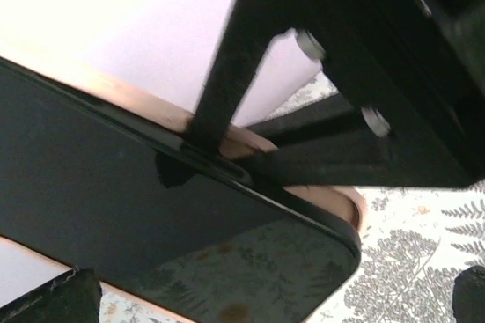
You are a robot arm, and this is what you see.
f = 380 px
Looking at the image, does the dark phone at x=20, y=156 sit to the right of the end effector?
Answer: no
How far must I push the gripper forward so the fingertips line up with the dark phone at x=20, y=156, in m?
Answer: 0.024 m.
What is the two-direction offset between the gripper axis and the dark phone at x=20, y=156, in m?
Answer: 0.072 m to the left, then 0.025 m up.
